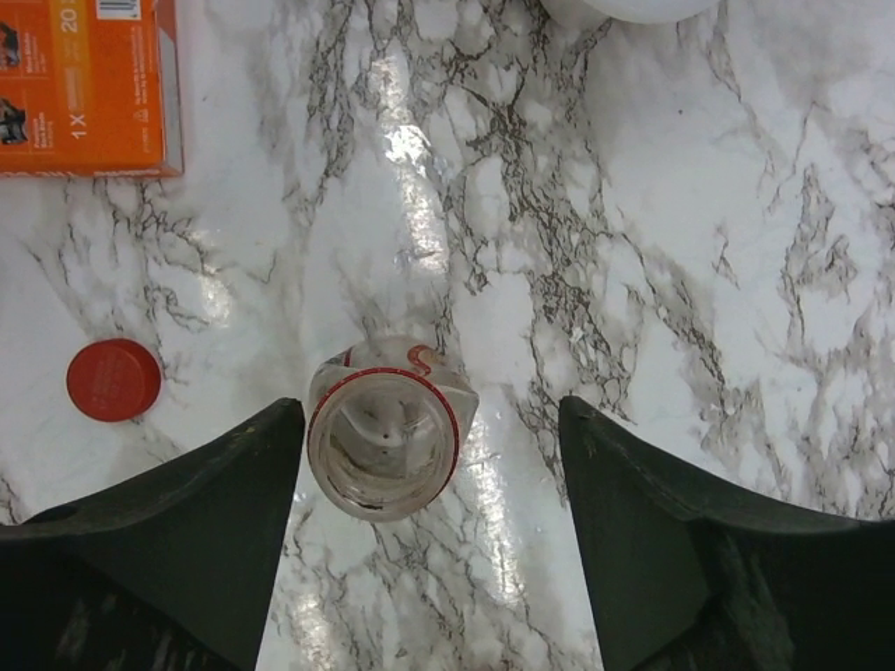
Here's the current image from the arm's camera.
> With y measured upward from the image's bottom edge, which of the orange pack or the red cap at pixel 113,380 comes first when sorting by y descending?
The orange pack.
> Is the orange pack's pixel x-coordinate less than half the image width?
Yes.
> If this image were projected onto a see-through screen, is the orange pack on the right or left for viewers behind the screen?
Right.
